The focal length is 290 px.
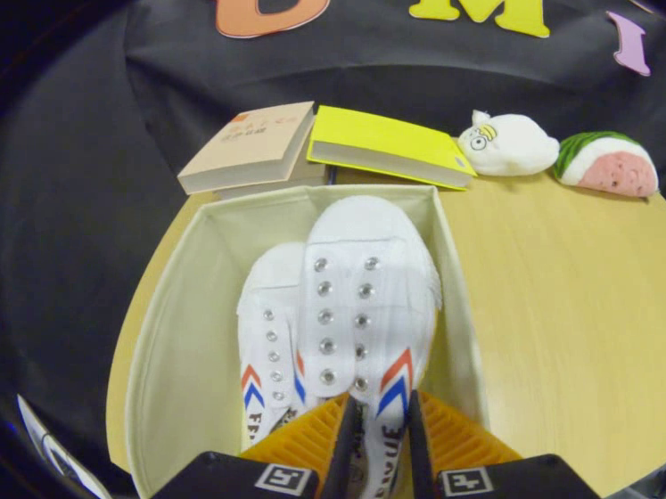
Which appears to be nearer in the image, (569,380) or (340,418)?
(340,418)

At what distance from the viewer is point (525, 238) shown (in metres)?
0.35

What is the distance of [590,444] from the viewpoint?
4.83 inches

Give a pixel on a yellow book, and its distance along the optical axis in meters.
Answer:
[387, 147], 0.386 meters

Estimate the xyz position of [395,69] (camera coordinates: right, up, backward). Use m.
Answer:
(0.113, 0.496, -0.536)

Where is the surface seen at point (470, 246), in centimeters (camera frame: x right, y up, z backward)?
(18.4, 0.8, -35.7)

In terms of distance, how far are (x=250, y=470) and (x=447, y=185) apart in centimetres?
46.5

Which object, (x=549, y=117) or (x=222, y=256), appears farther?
(x=549, y=117)

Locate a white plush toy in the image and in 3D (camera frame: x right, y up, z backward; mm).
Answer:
(509, 144), at (281, 214, -386)

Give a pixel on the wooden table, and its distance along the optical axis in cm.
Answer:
[596,323], 22.6 cm

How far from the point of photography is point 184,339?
17.4cm

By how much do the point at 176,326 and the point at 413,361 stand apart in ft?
0.51

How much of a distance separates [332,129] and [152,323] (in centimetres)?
36.4

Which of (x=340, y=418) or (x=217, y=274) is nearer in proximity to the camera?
(x=340, y=418)

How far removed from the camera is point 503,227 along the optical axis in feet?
1.22

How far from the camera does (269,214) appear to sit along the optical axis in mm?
223

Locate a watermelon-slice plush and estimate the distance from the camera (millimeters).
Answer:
[607,163], 327 millimeters

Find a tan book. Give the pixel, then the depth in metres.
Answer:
(249,147), 0.378 metres

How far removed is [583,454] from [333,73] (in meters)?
0.88

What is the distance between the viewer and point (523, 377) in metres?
0.21

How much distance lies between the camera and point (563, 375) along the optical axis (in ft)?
0.65

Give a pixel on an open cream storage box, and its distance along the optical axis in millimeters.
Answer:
(177,342), 167 millimeters

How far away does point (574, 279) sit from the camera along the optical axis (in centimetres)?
28.3
